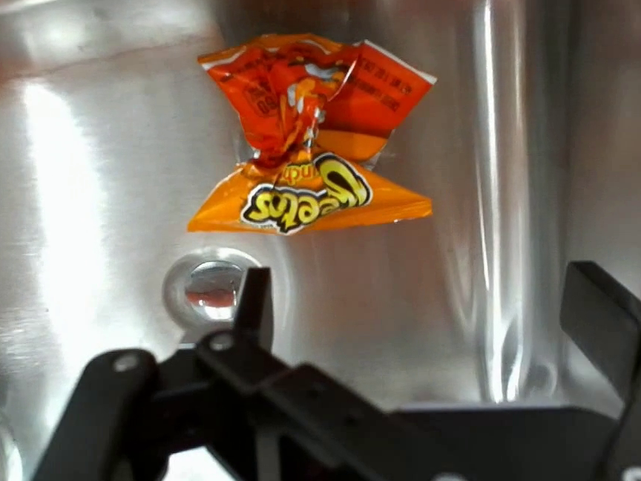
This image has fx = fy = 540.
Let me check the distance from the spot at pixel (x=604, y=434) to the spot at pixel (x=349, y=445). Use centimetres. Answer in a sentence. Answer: In the real scene, the spot at pixel (x=604, y=434) and the spot at pixel (x=349, y=445) are separated by 4.3 cm, point to point.
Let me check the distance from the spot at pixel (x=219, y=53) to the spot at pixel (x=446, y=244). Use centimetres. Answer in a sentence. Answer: In the real scene, the spot at pixel (x=219, y=53) and the spot at pixel (x=446, y=244) are separated by 16.9 cm, point to point.
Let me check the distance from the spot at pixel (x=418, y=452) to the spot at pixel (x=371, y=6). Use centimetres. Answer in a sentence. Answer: In the real scene, the spot at pixel (x=418, y=452) and the spot at pixel (x=371, y=6) are separated by 23.5 cm, point to point.
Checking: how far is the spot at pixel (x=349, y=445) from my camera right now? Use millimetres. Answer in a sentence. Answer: Along the camera's viewing axis, the spot at pixel (x=349, y=445) is 78 mm out.
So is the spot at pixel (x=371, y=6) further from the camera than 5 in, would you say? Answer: Yes
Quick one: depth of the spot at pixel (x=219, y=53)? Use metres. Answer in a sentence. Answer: Looking through the camera, the spot at pixel (x=219, y=53) is about 0.255 m away.
